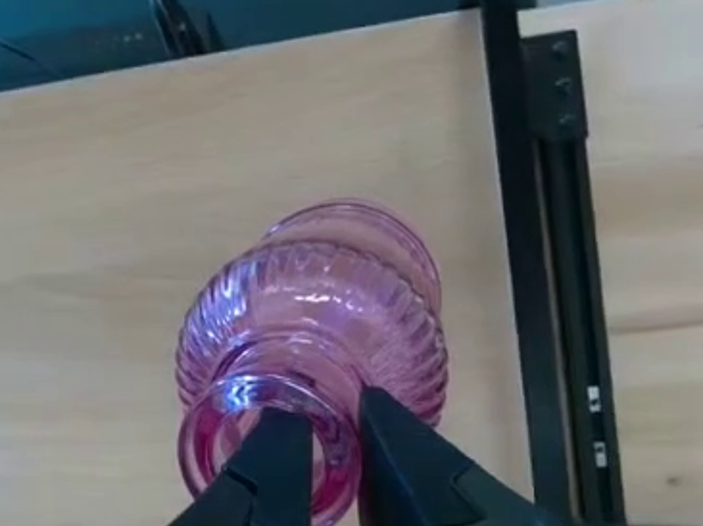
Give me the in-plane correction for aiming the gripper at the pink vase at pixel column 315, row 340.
Shift it 0.3 cm left and 1.1 cm up.

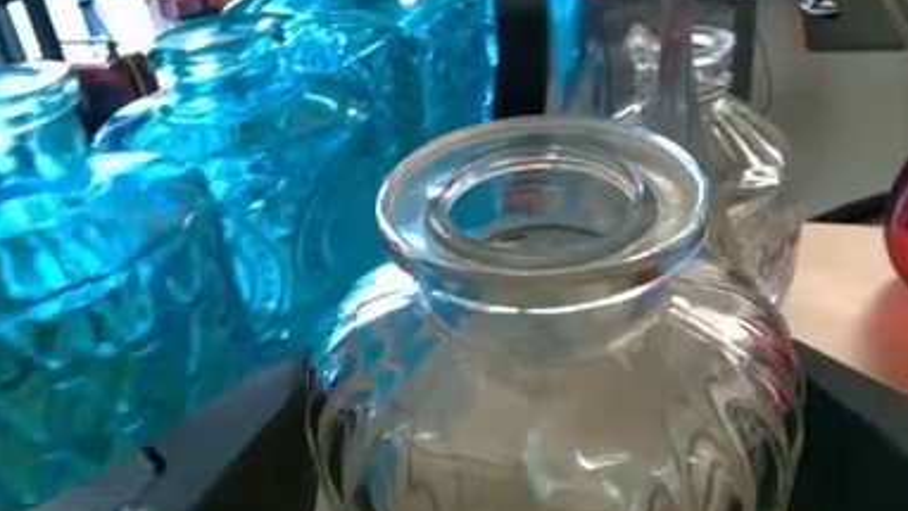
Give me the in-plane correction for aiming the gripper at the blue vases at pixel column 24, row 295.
Shift it 8.2 cm left and 0.5 cm up.

